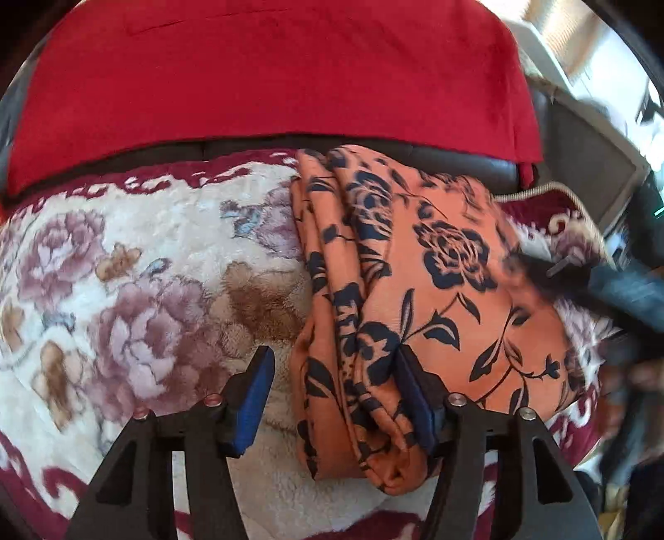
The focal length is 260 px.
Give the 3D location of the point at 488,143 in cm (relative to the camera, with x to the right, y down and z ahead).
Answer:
(27.5, -24.6, 33.2)

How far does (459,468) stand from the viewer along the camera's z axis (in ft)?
0.143

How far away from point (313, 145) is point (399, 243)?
23.4cm

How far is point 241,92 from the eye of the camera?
9.54 inches

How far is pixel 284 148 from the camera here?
0.283 meters

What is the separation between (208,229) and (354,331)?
0.140m

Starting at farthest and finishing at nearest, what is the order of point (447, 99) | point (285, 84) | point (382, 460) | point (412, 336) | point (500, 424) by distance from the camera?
point (447, 99) > point (285, 84) > point (412, 336) > point (382, 460) > point (500, 424)

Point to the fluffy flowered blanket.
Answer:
(137, 266)

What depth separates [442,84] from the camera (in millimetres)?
279

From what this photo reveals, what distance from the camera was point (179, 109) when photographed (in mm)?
229

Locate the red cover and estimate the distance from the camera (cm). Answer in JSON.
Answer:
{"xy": [270, 75], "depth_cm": 24.0}

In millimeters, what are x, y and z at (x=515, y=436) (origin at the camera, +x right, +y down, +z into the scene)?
(55, 45, 50)

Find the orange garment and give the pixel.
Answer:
(436, 291)

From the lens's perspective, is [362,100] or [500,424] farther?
[362,100]

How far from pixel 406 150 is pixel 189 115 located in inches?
11.89

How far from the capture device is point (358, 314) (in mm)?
105

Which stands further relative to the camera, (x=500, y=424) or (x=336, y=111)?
(x=336, y=111)

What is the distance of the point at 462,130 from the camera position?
12.42 inches

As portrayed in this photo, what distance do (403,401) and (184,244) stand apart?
176 millimetres

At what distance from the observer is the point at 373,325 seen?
0.331 ft
